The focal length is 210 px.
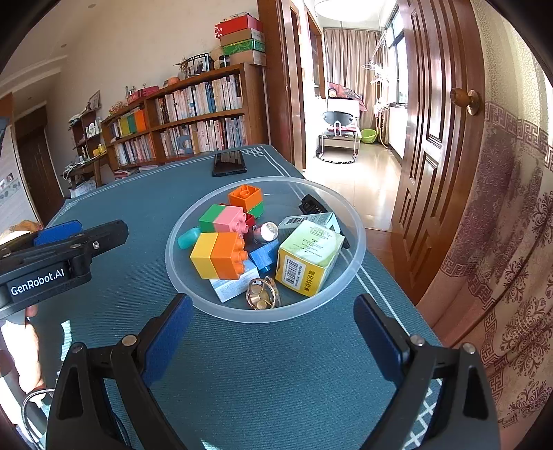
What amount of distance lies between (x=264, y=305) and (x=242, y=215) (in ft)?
0.301

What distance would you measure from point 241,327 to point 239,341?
0.045 ft

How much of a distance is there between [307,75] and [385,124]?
2.467m

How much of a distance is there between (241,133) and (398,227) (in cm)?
108.8

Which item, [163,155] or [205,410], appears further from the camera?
[163,155]

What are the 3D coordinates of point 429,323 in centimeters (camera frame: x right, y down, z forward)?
(52.0, 28.6, 52.0)

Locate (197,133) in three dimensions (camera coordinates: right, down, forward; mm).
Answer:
(-477, -658, 1178)

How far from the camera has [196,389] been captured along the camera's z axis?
131mm

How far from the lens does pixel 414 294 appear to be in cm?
70.6

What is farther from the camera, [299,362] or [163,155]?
[163,155]

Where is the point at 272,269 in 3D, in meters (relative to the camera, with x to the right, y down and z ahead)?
(0.000, 0.033, 0.211)

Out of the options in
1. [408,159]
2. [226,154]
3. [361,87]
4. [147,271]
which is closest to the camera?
[147,271]

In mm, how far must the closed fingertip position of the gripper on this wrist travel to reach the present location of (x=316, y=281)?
58

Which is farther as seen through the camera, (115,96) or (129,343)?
(115,96)

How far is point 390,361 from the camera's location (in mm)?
61

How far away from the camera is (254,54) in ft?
2.630

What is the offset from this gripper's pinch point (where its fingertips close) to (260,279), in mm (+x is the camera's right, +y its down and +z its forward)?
(-11, 0, 48)

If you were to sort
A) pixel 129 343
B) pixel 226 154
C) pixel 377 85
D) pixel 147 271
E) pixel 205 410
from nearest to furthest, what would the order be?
1. pixel 129 343
2. pixel 205 410
3. pixel 147 271
4. pixel 226 154
5. pixel 377 85

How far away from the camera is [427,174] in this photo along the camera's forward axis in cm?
69.0

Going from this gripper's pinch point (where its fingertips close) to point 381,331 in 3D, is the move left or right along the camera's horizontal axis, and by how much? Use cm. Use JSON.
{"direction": "right", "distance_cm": 4.3}

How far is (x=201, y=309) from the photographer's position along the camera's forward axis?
0.161 metres

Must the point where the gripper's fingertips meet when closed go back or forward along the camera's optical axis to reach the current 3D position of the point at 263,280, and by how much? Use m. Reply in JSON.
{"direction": "forward", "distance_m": 0.048}

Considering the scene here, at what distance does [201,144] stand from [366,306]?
1.380 m

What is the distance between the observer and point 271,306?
6.84 inches

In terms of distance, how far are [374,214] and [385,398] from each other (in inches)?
68.48

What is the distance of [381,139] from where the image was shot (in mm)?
3563

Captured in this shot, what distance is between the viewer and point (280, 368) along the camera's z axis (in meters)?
0.146
